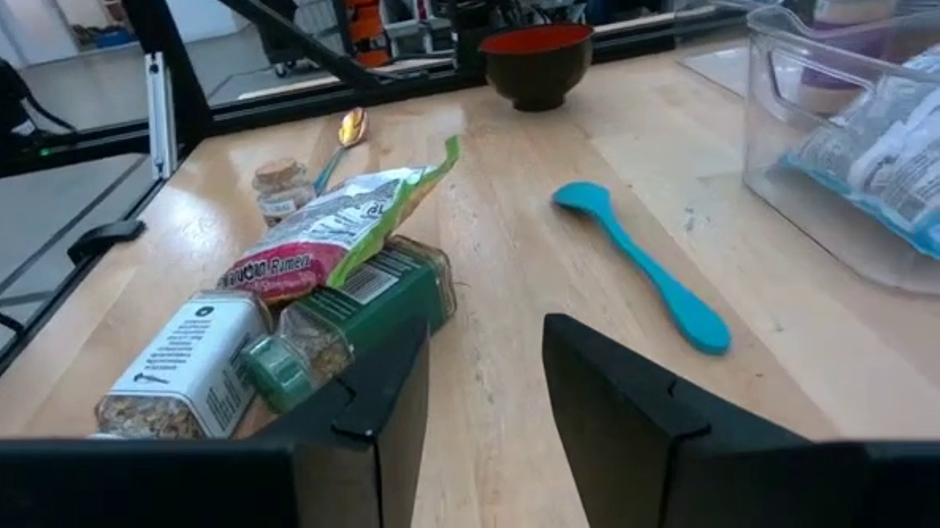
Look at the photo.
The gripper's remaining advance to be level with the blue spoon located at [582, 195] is 0.242 m.
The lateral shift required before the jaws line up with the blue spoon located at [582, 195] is 0.089 m to the right.
